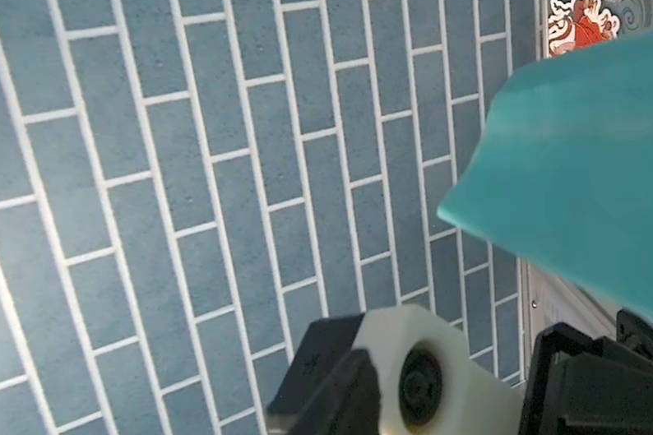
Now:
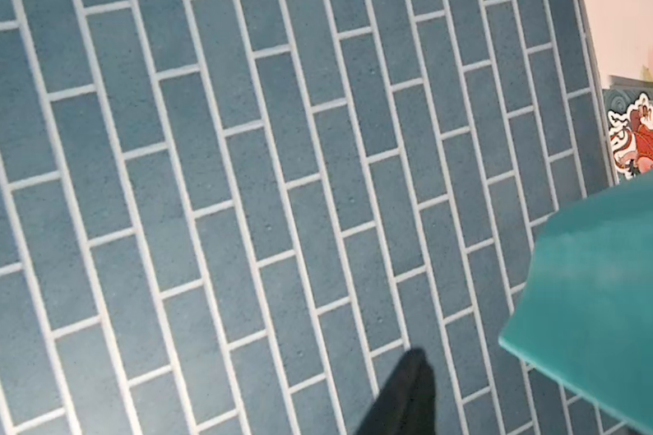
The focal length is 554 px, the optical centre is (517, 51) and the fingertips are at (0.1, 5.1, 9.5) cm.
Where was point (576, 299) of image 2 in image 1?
[534, 158]
